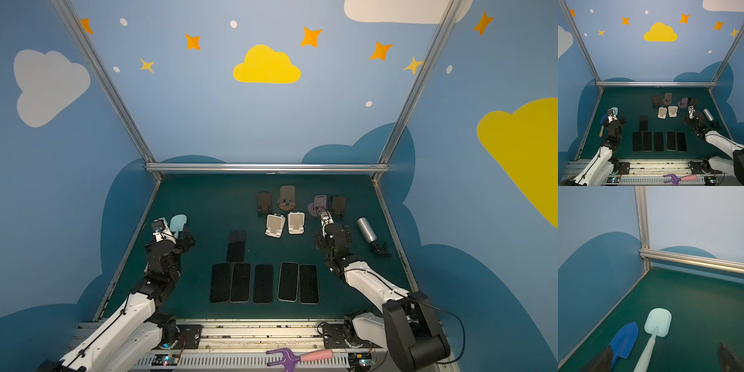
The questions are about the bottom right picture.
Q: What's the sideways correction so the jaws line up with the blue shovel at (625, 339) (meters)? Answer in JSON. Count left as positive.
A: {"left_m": 0.098}
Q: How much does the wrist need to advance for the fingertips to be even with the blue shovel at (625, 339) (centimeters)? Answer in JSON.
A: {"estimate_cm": 12.9}
